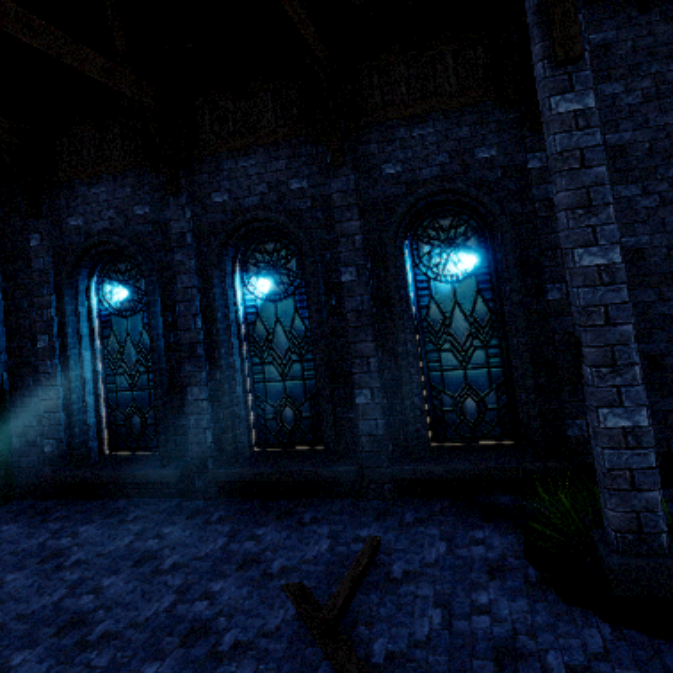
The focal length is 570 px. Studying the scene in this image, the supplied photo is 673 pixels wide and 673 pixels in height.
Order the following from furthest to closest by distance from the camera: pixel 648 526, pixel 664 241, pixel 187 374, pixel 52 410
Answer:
pixel 52 410 → pixel 187 374 → pixel 664 241 → pixel 648 526

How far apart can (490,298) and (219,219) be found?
4.66m

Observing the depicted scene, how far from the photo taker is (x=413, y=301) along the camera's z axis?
9.45 metres

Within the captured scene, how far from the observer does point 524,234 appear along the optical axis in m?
8.60

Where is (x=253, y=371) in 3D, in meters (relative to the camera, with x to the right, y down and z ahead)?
(-1.49, 0.54, 10.18)

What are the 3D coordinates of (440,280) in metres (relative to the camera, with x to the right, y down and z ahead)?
(1.65, -0.97, 9.33)

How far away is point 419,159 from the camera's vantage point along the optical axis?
8.78m

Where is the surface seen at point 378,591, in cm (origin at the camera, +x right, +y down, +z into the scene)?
(42, 270, 684)

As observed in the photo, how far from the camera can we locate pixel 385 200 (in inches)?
353

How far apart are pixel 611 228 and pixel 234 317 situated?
239 inches

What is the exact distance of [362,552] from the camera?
294 inches

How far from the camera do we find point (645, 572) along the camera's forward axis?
6.04 meters

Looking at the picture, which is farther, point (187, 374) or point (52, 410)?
point (52, 410)

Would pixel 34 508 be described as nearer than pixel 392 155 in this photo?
No

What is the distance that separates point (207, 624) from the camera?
6467 millimetres

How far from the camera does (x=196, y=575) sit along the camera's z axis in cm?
752

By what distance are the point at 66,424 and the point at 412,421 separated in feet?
21.0

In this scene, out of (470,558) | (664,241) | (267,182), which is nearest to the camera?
(470,558)

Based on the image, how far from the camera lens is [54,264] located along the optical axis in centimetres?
1040

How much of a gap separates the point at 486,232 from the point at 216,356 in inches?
195

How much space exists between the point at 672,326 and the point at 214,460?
730 cm

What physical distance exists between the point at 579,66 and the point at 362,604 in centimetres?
603

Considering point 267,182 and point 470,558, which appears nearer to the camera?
point 470,558
